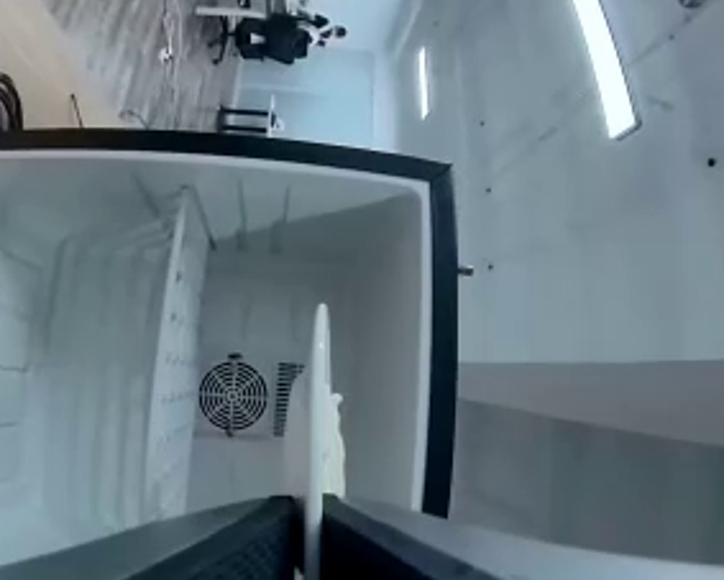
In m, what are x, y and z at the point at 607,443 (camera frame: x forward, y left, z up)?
(2.573, -1.849, -1.094)

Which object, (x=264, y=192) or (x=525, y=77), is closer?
(x=264, y=192)

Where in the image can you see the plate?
[313,435]

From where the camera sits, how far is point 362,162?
0.299 meters

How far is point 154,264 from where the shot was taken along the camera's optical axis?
41.8 centimetres

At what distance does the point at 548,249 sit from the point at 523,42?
2316 millimetres

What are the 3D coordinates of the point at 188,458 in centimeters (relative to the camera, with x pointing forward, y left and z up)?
(37.1, 18.7, -18.6)

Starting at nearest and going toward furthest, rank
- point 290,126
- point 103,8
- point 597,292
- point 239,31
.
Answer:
point 103,8 < point 597,292 < point 239,31 < point 290,126

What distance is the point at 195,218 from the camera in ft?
1.104

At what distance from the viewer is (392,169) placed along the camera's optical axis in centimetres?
30.5

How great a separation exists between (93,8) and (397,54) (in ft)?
16.425

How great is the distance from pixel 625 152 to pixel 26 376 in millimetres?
3571

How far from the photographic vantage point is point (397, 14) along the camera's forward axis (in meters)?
4.989

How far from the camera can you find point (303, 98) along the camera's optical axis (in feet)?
16.392

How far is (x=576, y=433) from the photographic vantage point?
288.7 centimetres

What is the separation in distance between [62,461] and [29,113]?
1.435ft

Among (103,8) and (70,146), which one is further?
(103,8)

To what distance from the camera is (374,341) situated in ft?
1.232
